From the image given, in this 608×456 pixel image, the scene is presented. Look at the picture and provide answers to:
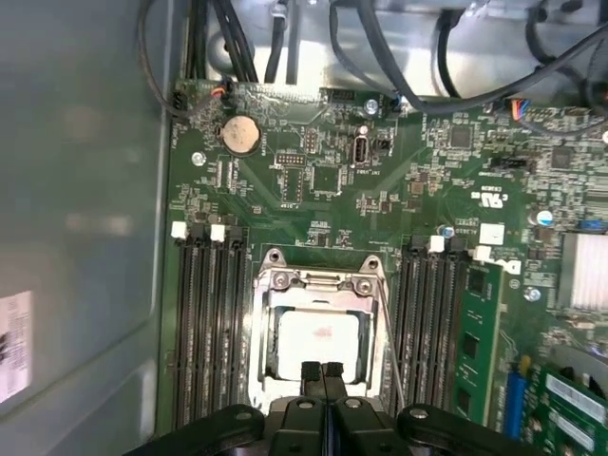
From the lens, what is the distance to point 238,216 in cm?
21.3

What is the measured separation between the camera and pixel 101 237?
151mm

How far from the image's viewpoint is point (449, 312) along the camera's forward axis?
0.212 meters

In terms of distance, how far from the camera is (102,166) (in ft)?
0.486

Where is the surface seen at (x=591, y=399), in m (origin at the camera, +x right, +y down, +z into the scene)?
(0.125, 0.072, 0.161)

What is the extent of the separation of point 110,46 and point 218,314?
0.140 meters

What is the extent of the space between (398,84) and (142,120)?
12.3 centimetres

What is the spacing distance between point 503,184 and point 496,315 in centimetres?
7.7

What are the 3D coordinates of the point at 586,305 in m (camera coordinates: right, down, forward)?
(0.157, 0.040, 0.205)

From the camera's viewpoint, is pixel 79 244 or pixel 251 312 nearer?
pixel 79 244

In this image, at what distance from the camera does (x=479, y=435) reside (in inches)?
3.79

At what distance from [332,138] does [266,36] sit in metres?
0.077

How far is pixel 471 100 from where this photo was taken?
7.95 inches

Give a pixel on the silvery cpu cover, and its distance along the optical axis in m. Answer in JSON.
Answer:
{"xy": [321, 283], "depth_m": 0.208}

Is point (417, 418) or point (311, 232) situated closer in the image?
point (417, 418)

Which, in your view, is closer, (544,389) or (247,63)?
(544,389)

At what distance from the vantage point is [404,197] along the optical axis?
212 millimetres

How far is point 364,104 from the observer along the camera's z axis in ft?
0.691
